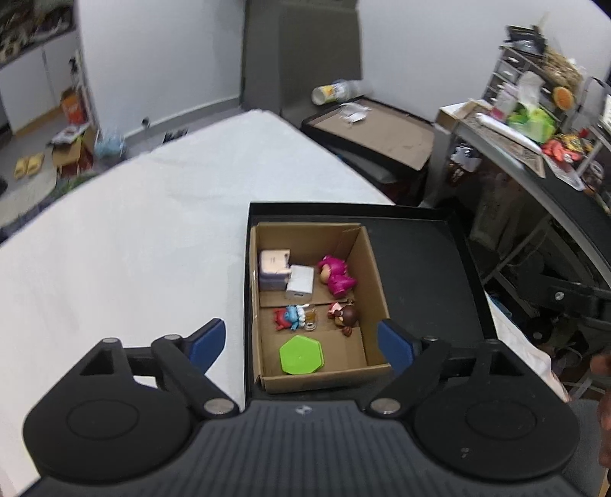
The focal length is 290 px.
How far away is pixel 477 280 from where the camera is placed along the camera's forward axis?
444mm

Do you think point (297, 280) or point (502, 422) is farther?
point (297, 280)

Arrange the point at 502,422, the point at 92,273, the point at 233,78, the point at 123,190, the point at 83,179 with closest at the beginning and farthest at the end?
the point at 502,422 < the point at 92,273 < the point at 123,190 < the point at 83,179 < the point at 233,78

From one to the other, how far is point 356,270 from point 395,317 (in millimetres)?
102

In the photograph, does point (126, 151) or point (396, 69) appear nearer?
point (396, 69)

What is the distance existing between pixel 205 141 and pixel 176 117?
1.013 m

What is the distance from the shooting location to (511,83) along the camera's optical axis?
46.3cm

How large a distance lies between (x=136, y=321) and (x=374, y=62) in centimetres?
108.5

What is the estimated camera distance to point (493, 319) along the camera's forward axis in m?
0.398

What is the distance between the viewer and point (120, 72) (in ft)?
3.141

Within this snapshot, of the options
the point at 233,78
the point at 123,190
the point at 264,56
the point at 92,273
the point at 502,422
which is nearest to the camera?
the point at 502,422

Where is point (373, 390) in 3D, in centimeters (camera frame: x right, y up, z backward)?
(9.2, -17.9, -34.5)

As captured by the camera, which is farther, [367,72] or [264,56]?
[264,56]

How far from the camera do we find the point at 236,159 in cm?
58.6

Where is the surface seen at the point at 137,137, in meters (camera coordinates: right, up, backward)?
(-0.895, 0.635, -1.248)

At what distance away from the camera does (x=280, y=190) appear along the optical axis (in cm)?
54.2

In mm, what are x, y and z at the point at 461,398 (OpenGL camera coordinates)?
(39, -35, -57)

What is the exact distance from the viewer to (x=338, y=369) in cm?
34.9

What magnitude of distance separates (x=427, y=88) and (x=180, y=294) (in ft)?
3.119

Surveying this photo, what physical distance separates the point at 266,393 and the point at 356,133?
711 mm

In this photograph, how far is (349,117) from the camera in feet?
2.619

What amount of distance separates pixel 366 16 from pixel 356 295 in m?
1.012

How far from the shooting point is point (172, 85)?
121.7 centimetres
